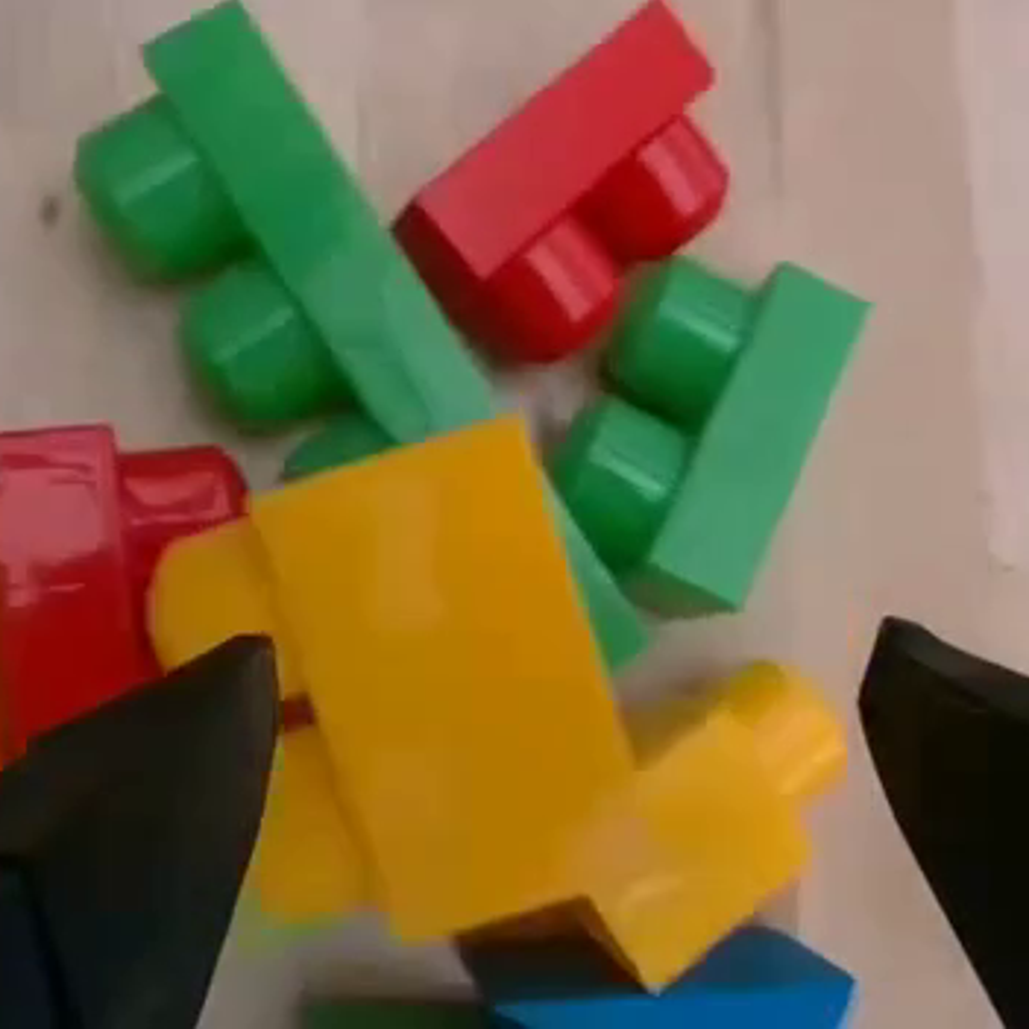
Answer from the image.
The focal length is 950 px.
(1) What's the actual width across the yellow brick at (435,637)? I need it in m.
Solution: About 0.037 meters
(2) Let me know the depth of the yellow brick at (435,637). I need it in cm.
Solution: About 12.2 centimeters
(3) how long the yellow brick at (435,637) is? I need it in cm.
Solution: About 6.3 centimeters
